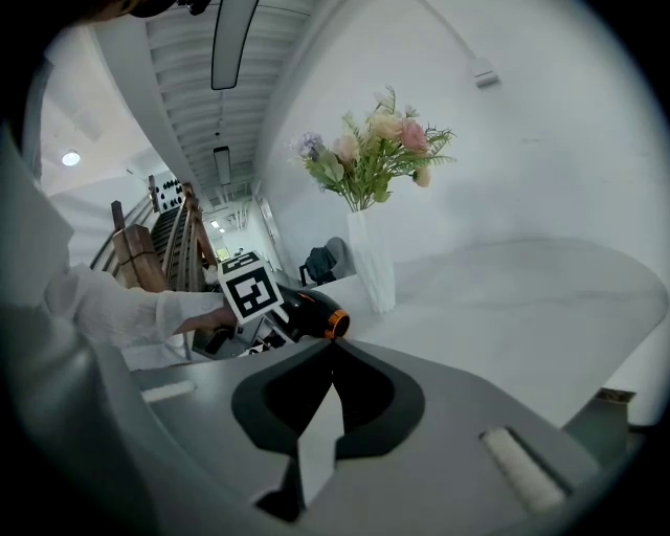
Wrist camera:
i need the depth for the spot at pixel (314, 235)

168 cm.

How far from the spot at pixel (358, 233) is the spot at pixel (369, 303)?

18 cm.

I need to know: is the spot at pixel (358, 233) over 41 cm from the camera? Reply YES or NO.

NO.

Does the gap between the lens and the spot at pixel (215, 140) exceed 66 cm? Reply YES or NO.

YES.

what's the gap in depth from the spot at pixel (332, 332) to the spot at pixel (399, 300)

7 cm.

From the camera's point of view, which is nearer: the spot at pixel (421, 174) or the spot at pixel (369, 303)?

The spot at pixel (421, 174).

